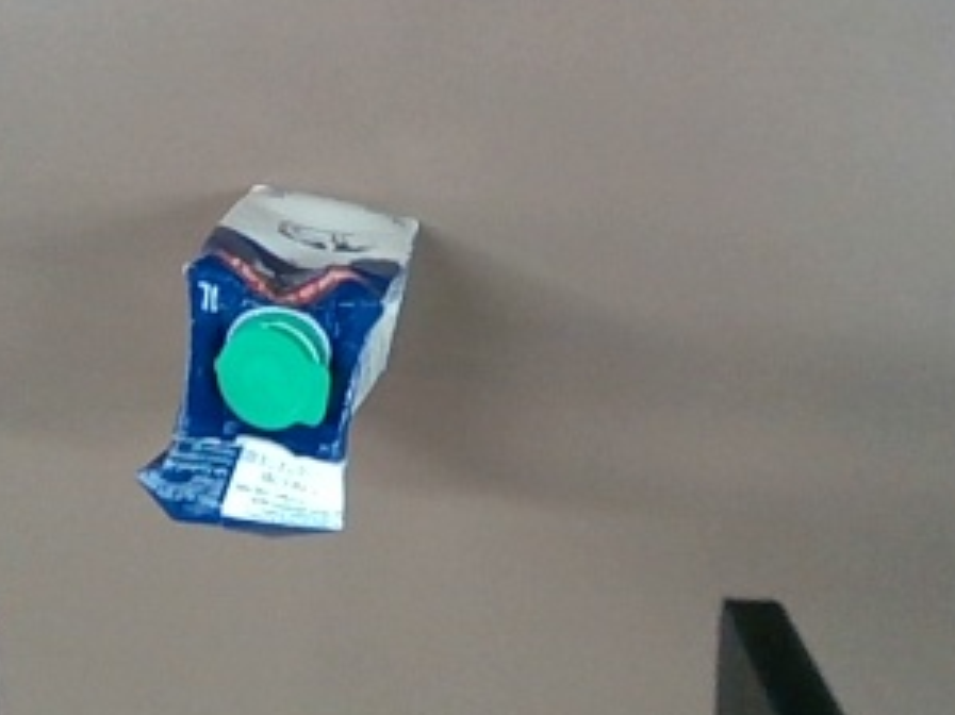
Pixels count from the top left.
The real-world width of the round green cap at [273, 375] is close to 3.1 centimetres.
